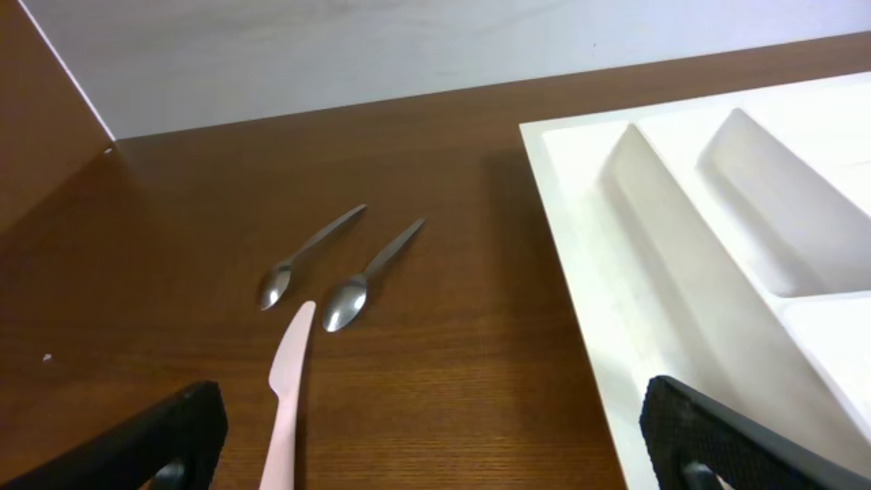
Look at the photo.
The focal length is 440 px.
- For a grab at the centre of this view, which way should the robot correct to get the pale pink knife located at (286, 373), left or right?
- Left
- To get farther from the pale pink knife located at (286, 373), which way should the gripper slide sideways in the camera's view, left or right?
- Right
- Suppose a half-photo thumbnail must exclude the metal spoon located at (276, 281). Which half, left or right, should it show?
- Right
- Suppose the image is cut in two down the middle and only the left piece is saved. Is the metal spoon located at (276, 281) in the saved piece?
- Yes
